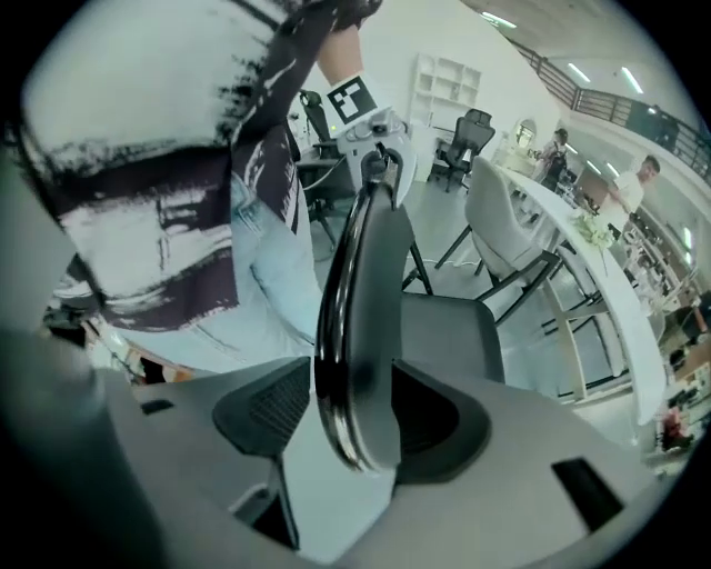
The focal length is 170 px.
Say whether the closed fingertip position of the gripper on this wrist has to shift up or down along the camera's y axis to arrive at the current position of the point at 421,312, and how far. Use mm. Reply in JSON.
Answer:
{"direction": "down", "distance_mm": 60}

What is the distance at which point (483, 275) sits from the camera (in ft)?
3.77

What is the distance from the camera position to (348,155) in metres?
0.23

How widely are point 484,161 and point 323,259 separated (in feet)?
3.63

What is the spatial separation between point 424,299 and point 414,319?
0.290 feet

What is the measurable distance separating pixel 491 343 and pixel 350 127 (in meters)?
0.67

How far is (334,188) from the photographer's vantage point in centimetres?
102.3

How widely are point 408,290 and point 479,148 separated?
7.539ft

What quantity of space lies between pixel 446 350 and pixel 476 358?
10.2 centimetres

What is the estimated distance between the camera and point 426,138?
6.940 feet

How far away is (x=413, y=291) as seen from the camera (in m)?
1.09

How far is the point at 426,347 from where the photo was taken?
0.46 meters

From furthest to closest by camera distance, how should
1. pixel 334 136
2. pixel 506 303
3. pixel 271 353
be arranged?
1. pixel 506 303
2. pixel 271 353
3. pixel 334 136

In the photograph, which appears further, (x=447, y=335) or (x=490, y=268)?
(x=490, y=268)

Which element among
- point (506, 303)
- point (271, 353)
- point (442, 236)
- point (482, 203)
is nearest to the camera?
point (271, 353)

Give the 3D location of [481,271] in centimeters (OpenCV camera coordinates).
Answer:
(105.3, -5.6, 117.4)

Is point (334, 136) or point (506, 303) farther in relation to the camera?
point (506, 303)

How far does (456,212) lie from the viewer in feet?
5.87

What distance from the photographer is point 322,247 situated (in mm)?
1324

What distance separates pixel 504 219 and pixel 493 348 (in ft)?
1.42

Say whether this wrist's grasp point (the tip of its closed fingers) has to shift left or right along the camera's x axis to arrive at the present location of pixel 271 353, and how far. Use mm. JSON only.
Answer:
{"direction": "left", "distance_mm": 184}

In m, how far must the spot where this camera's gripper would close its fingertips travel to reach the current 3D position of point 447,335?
0.49

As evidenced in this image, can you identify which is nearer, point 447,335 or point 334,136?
point 334,136

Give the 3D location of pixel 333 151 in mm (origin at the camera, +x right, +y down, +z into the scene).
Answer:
(-158, -1058, 1197)

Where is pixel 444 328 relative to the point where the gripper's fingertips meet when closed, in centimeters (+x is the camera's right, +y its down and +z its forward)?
(30.2, 10.7, 38.0)

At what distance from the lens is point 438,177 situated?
2.55 metres

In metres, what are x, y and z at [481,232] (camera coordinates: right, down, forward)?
(0.515, -0.183, 0.562)
